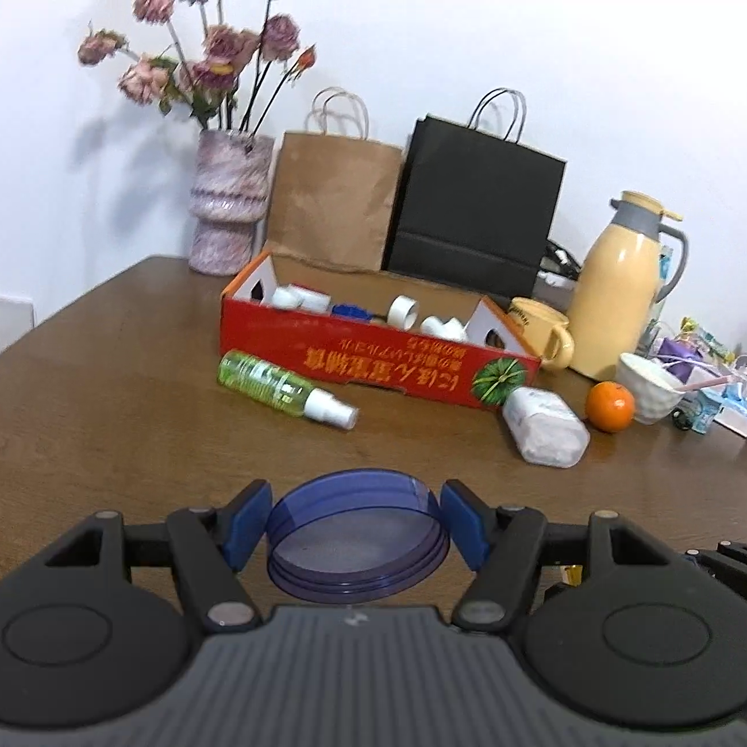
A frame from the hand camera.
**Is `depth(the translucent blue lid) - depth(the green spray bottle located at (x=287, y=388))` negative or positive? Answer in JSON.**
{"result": "negative"}

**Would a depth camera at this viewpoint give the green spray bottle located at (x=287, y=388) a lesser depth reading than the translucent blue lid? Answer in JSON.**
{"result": "no"}

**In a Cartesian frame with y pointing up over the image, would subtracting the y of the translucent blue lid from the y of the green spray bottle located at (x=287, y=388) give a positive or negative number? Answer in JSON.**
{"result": "positive"}

